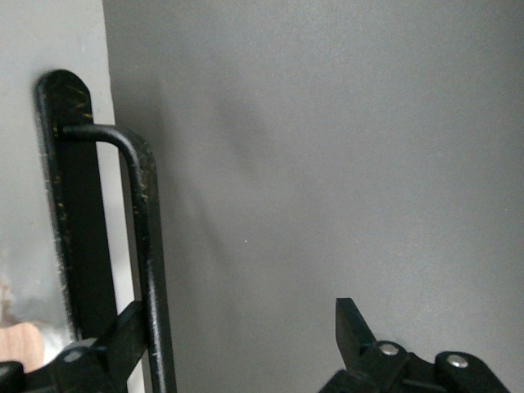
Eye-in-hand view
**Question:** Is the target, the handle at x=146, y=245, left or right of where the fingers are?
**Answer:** left

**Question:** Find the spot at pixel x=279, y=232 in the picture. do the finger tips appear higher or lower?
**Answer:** lower

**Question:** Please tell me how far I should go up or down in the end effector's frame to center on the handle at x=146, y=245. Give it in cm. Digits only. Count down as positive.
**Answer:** -4.9

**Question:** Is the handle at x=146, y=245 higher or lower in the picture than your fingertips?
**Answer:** higher

